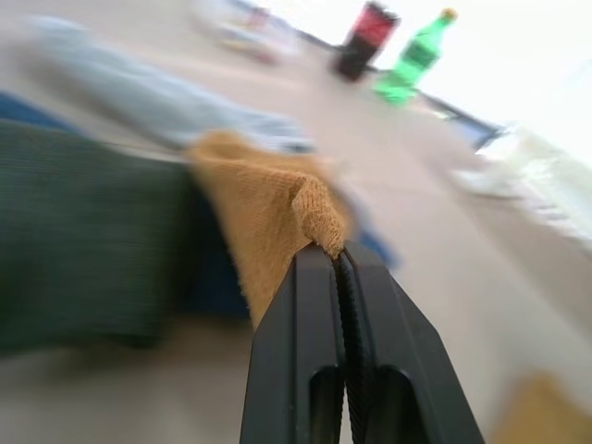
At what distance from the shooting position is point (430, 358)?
0.061 meters

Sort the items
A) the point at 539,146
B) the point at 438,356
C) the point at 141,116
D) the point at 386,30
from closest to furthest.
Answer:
1. the point at 438,356
2. the point at 141,116
3. the point at 539,146
4. the point at 386,30

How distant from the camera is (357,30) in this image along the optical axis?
52.6 centimetres

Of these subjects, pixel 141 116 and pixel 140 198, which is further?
pixel 141 116

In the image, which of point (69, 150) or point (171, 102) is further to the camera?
point (171, 102)

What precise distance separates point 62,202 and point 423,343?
115mm

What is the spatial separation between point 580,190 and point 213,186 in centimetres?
36.9

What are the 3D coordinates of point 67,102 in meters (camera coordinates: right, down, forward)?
(-0.125, -0.067, 0.198)

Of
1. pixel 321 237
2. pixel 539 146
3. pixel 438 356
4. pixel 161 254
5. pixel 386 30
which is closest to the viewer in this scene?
pixel 438 356

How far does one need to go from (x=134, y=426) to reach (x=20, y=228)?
0.225 feet

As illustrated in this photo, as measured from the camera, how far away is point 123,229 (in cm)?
12.2

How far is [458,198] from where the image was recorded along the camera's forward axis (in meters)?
0.438

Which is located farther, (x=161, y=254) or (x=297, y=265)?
(x=161, y=254)

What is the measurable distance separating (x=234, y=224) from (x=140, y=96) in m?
0.129

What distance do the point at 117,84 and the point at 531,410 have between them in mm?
295

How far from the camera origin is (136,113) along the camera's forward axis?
0.213m

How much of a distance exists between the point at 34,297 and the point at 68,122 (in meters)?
0.122

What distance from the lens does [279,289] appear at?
0.072 m

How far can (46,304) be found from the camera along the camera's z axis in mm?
104

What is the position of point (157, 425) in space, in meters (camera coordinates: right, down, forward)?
(-0.043, 0.063, 0.112)

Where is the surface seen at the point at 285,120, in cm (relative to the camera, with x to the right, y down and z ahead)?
(-0.8, -8.6, 30.5)

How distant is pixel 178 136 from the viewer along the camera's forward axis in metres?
0.223

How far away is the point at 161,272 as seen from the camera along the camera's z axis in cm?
12.5
